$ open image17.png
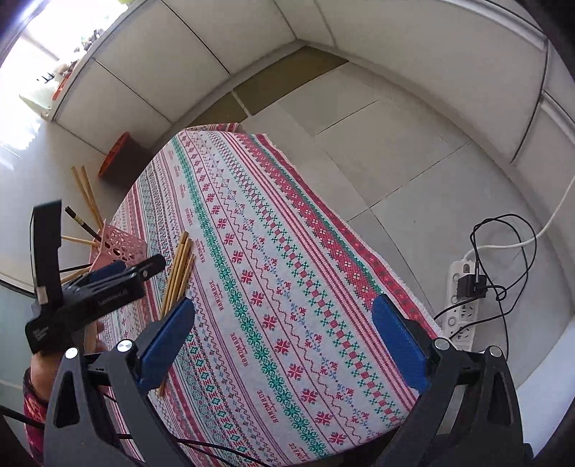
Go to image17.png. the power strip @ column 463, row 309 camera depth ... 29.6 cm
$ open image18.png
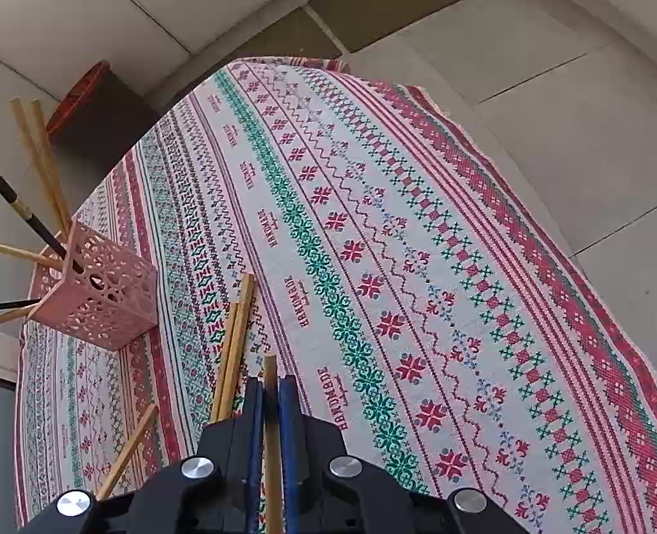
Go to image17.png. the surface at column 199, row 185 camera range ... 34.6 cm
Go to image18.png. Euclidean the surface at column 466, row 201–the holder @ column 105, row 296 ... 27.6 cm
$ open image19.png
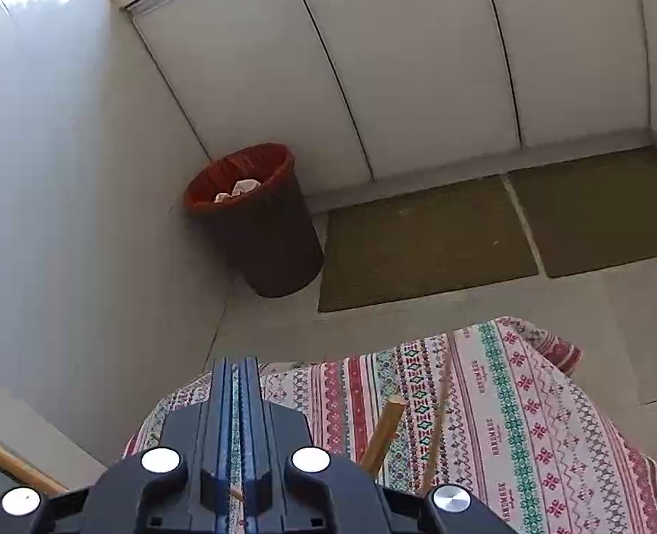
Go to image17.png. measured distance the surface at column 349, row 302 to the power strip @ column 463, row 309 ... 30.9 cm
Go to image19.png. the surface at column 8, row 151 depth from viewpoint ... 54.4 cm
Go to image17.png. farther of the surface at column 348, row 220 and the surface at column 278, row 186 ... the surface at column 348, row 220
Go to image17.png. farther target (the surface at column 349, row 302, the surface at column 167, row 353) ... the surface at column 349, row 302
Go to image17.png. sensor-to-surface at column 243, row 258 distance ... 25.5 cm
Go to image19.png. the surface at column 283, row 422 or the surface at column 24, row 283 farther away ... the surface at column 24, row 283
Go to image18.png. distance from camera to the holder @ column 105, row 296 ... 28.2 cm
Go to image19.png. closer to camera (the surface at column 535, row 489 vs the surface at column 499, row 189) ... the surface at column 535, row 489
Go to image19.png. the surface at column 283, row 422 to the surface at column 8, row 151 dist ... 69.0 cm
